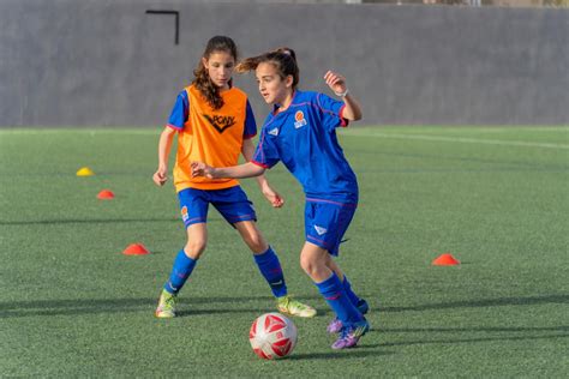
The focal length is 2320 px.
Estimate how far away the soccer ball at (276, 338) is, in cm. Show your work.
Edges: (248, 335), (297, 335)
Real span ≈ 24.7 cm
Span in pixels = 297 − 248 = 49 px
Distance from the camera = focal length × real span ÷ span in pixels = 2320 × 24.7 ÷ 49 = 1169.5 cm
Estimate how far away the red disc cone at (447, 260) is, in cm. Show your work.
Edges: (432, 261), (459, 261)
Real span ≈ 21.2 cm
Span in pixels = 459 − 432 = 27 px
Distance from the camera = focal length × real span ÷ span in pixels = 2320 × 21.2 ÷ 27 = 1821.6 cm
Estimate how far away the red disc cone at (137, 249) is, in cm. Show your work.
Edges: (122, 253), (149, 252)
Real span ≈ 21.8 cm
Span in pixels = √((149 − 122)² + (253 − 252)²) = 27 px
Distance from the camera = focal length × real span ÷ span in pixels = 2320 × 21.8 ÷ 27 = 1873.2 cm
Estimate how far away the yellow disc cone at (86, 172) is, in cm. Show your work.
Edges: (75, 174), (93, 172)
Real span ≈ 24.4 cm
Span in pixels = √((93 − 75)² + (174 − 172)²) = 18 px
Distance from the camera = focal length × real span ÷ span in pixels = 2320 × 24.4 ÷ 18 = 3144.9 cm
